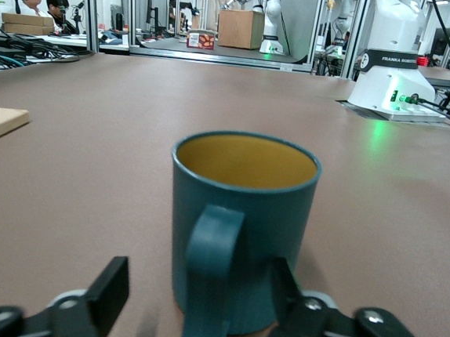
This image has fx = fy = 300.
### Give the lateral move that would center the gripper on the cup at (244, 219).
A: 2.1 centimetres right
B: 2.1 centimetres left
A

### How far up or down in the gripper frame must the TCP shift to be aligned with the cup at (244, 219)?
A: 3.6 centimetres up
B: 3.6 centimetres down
A

